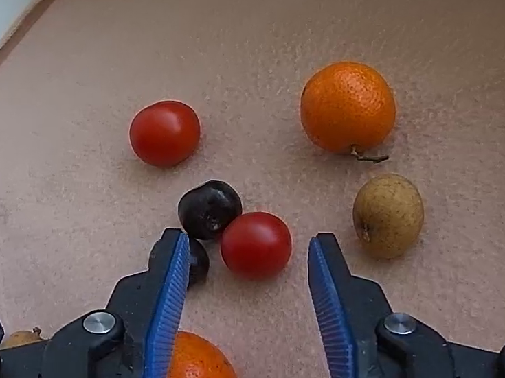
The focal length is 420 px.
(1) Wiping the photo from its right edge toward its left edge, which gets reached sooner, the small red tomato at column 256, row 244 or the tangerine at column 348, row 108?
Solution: the tangerine
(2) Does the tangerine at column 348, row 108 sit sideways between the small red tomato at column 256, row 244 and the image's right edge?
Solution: yes
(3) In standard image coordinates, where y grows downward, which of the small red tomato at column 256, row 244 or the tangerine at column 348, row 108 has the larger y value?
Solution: the small red tomato
